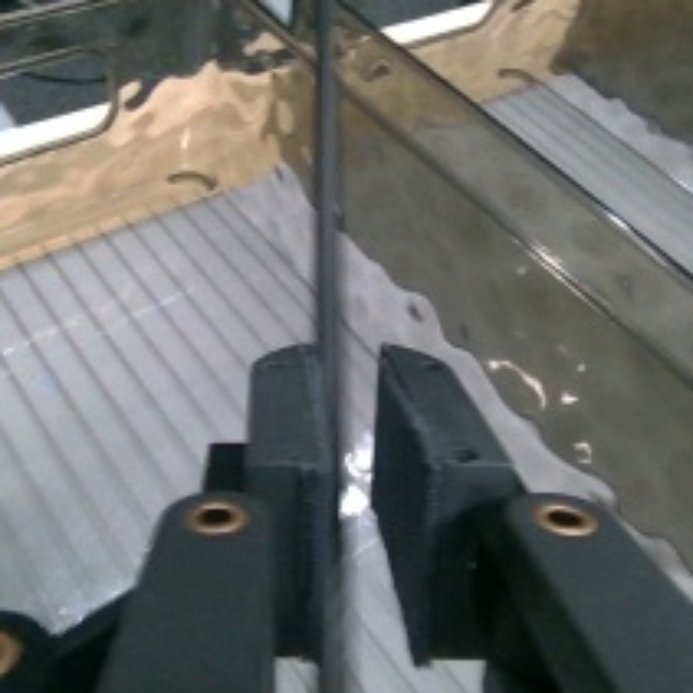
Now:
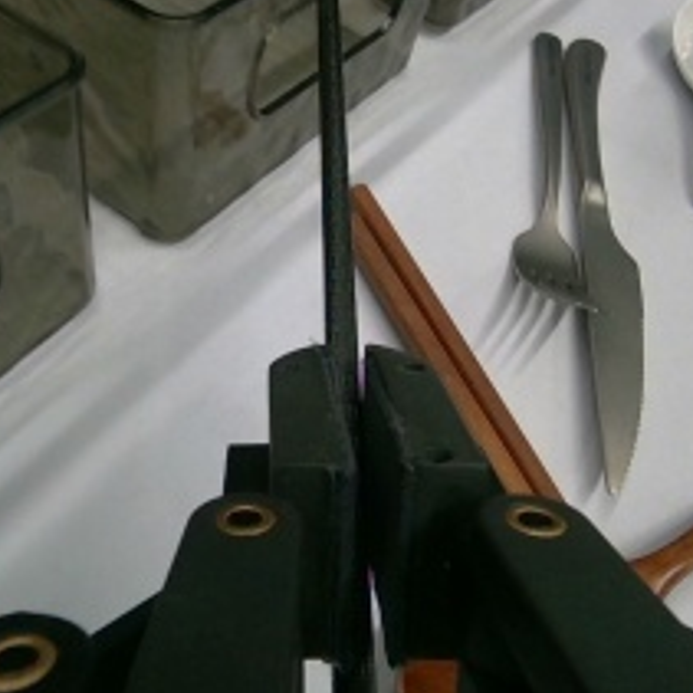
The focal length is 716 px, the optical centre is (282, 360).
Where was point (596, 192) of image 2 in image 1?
out of view
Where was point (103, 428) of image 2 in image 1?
out of view
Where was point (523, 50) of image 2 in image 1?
out of view
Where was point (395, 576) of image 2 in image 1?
on the gripper
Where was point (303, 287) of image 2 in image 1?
out of view
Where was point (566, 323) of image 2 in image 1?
out of view
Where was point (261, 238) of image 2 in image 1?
out of view
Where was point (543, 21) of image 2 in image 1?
out of view
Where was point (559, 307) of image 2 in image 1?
out of view
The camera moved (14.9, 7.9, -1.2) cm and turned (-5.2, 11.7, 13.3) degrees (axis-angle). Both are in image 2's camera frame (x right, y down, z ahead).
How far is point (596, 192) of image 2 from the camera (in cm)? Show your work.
Same point in image 1: out of view, so can't triangulate
Estimated depth: about 26.8 cm
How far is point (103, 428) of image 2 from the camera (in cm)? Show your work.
Same point in image 1: out of view, so can't triangulate
Estimated depth: about 19.3 cm
